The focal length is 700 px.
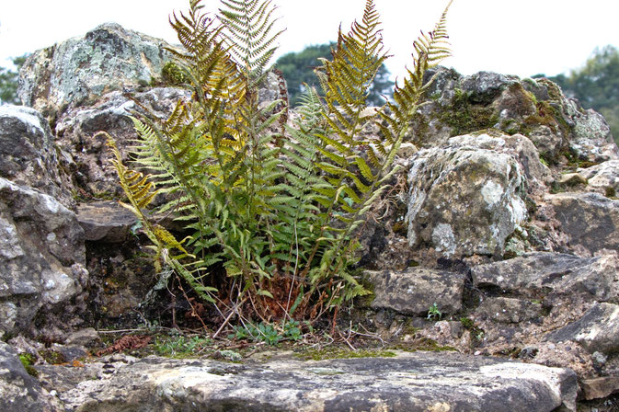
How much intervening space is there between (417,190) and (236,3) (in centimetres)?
109

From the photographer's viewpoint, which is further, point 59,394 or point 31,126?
point 31,126

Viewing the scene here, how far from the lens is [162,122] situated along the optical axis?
2.34m

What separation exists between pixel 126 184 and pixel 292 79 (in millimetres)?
25257

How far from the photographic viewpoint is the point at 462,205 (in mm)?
2791

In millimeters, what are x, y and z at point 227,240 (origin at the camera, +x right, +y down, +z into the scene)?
(-300, 126, 2544)

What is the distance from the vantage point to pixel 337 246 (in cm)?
253

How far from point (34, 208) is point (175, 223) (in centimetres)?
60

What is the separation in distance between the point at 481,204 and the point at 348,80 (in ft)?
2.50

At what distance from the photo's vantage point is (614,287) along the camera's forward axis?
98.0 inches

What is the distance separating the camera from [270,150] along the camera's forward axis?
8.10 ft

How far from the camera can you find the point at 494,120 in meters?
3.64

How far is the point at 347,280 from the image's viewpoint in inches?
105

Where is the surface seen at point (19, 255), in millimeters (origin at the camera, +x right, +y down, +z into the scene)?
(-902, 153, 2155)

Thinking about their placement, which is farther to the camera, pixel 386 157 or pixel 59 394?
pixel 386 157

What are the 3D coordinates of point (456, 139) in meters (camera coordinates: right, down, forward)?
(0.71, -0.32, 3.35)

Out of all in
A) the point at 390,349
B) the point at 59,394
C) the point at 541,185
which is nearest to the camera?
the point at 59,394

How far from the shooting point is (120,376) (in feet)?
6.54

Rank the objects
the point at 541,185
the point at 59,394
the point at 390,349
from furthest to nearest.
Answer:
the point at 541,185, the point at 390,349, the point at 59,394

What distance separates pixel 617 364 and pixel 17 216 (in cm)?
198

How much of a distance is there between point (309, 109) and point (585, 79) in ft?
205

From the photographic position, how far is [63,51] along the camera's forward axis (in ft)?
11.6
